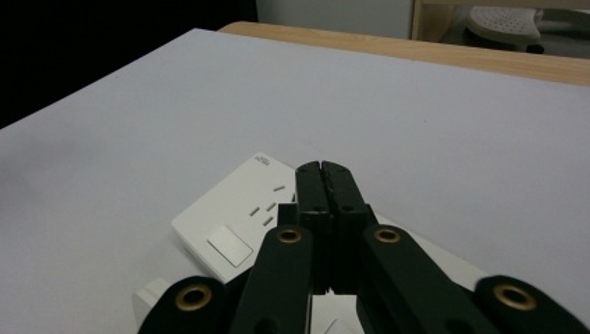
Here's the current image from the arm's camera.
### What's the z-distance of pixel (167, 242) from the camera?
Approx. 8.5 inches

### What's the z-distance of pixel (341, 34) from the camera?
Approx. 18.7 inches

### What's the z-distance of pixel (305, 287) from the camera?
Approx. 2.2 inches

### What's the z-distance of pixel (397, 209) from the camera?
Approx. 8.1 inches

### What's the z-distance of pixel (214, 183) from the camera?
Approx. 9.9 inches

### What's the z-distance of pixel (86, 145) from the camera?
Approx. 12.8 inches

### From this vantage point, how far off is pixel (245, 103)?
Approx. 13.2 inches

